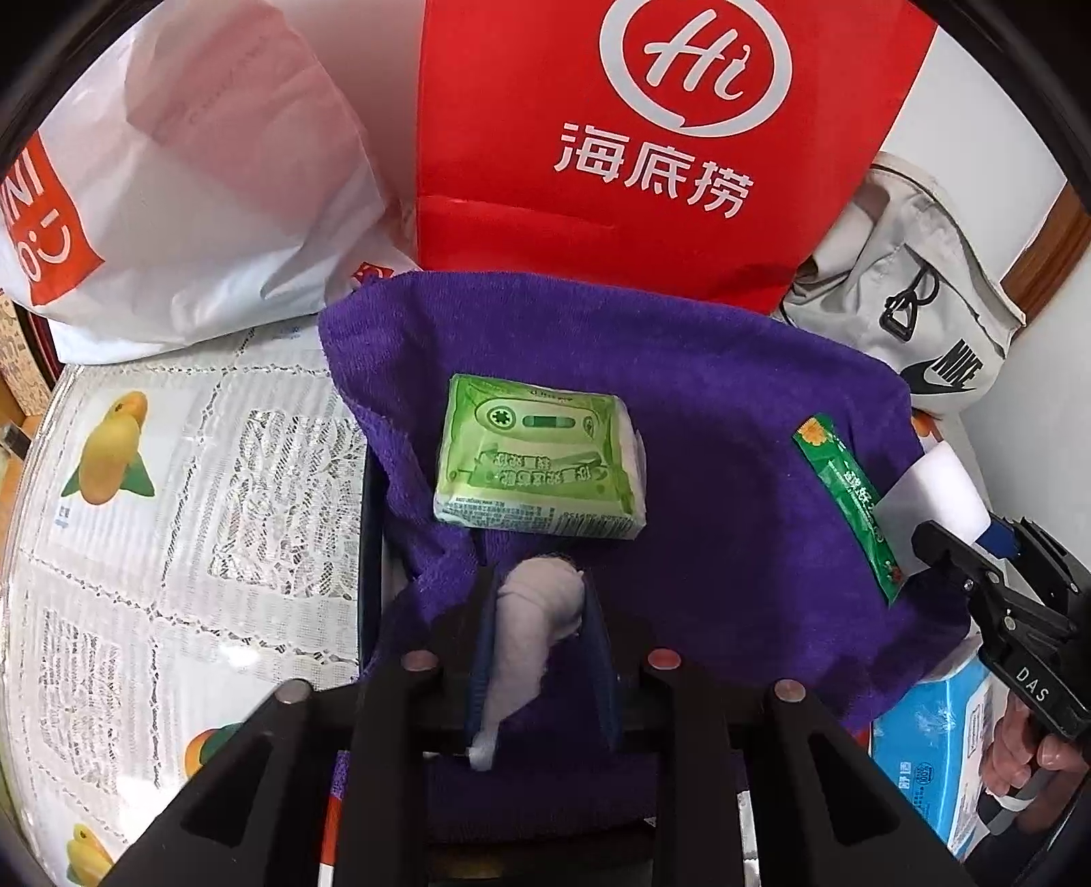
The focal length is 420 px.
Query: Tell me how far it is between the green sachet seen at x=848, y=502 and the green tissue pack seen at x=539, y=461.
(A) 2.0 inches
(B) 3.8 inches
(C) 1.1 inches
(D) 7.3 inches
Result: D
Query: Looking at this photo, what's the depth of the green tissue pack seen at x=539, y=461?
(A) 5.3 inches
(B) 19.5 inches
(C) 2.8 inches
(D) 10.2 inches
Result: A
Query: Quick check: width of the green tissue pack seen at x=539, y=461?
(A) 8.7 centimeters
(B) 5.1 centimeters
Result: B
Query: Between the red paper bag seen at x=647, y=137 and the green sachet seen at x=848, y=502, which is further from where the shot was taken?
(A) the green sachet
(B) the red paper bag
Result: A
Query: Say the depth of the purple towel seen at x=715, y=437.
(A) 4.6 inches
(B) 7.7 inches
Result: B
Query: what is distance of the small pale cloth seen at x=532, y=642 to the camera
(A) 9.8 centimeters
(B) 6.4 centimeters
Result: A
